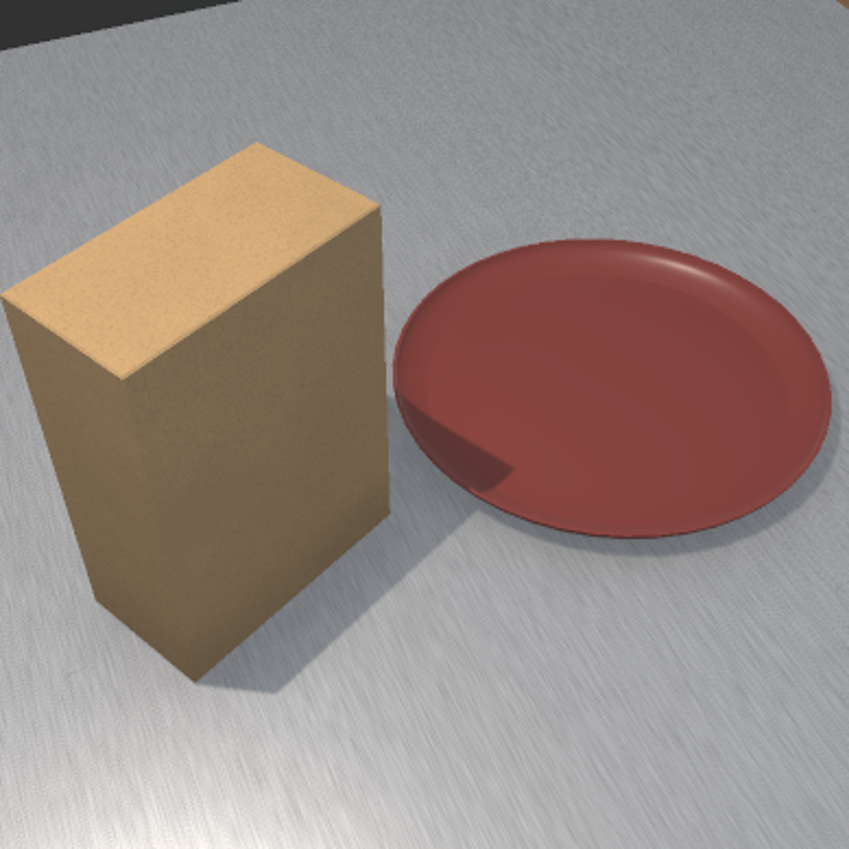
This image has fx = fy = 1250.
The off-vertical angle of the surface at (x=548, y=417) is 90 degrees.
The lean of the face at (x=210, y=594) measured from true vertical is 0 degrees.
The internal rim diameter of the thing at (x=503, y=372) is 192 mm.
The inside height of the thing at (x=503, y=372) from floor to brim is 11 mm.
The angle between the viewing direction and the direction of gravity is 45 degrees.
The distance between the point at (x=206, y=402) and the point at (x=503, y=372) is 221 mm.
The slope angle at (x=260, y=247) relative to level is 0 degrees.
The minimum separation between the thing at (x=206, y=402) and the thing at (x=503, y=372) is 25 mm.
